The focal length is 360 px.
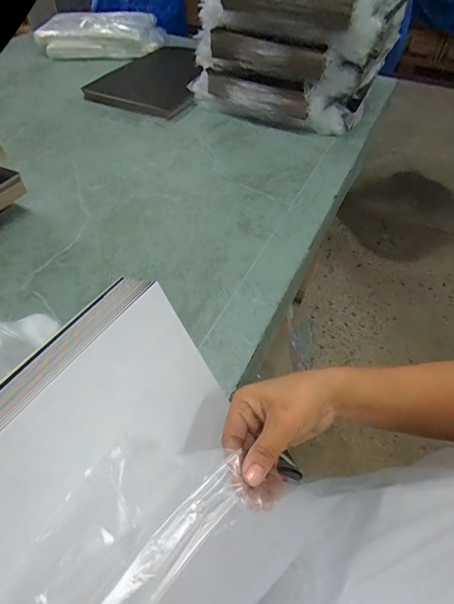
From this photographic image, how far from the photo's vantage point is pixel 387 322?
1.582m

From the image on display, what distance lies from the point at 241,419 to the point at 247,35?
768 millimetres

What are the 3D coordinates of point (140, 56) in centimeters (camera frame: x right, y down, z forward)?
(-26.0, -74.3, 109.9)

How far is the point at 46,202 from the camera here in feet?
2.111

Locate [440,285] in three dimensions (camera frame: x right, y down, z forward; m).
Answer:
(1.043, -0.080, 1.757)

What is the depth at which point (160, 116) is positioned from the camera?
34.05 inches

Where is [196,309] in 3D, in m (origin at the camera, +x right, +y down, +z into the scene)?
(-0.040, 0.010, 0.488)

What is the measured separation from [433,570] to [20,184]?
679 millimetres

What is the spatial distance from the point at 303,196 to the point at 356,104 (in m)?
0.324

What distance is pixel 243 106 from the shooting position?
2.748 feet

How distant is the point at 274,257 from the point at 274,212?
115 mm

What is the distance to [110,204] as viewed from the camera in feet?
2.101

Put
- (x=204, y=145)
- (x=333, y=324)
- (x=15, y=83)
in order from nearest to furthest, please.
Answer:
1. (x=204, y=145)
2. (x=15, y=83)
3. (x=333, y=324)

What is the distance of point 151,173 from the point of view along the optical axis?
70.4cm

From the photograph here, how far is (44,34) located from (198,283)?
3.716 feet

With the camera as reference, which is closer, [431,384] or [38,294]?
[431,384]

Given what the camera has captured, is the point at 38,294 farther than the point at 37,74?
No

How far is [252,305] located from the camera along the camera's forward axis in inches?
19.52

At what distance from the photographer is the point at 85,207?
2.081ft

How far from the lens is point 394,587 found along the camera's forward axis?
0.781ft

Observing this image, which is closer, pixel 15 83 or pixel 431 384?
pixel 431 384

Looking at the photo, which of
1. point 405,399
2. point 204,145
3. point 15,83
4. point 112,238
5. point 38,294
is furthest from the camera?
point 15,83

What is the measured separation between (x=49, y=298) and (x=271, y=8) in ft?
2.130
